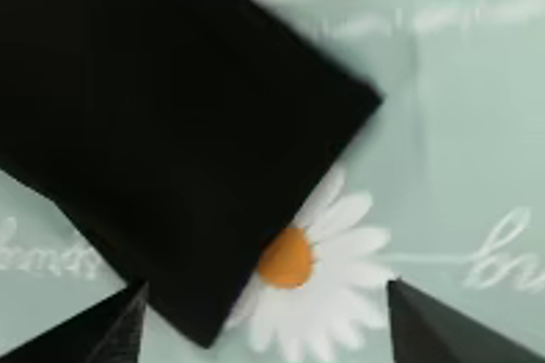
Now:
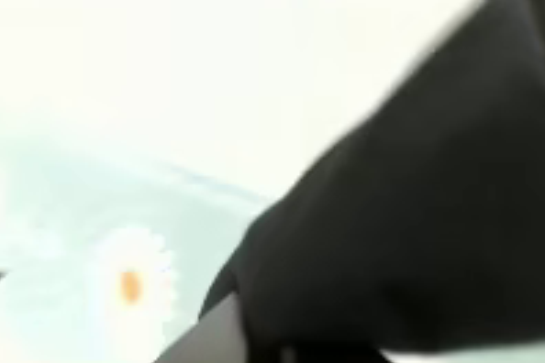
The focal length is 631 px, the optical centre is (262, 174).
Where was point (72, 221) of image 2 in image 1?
out of view
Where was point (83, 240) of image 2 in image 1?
out of view
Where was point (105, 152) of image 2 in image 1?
out of view
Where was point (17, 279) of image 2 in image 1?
out of view
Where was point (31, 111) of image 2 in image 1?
out of view
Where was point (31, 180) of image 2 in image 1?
out of view
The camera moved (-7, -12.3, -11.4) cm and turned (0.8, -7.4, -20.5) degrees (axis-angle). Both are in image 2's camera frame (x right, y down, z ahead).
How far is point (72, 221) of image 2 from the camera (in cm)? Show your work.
Match in image 1: out of view, so can't triangulate
Estimated depth ~ 70.4 cm
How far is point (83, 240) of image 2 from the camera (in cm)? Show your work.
Match in image 1: out of view, so can't triangulate
Estimated depth ~ 69.2 cm
